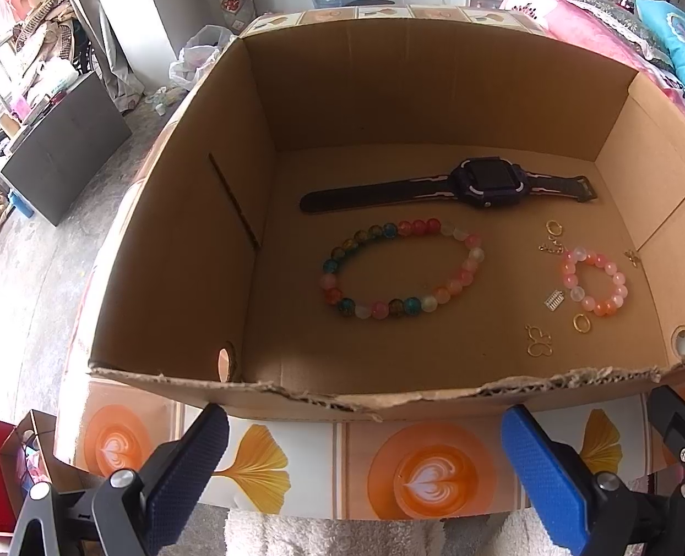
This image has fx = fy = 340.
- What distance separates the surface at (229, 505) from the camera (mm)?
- It's about 149 mm away.
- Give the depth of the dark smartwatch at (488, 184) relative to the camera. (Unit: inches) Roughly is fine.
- Roughly 8 in.
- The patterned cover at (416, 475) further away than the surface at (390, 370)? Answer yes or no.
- no
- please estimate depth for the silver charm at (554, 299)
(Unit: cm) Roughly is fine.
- It's roughly 18 cm from the lens.
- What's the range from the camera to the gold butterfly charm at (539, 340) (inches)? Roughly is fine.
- It's roughly 7 in from the lens.
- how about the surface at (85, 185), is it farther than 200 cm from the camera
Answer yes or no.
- no
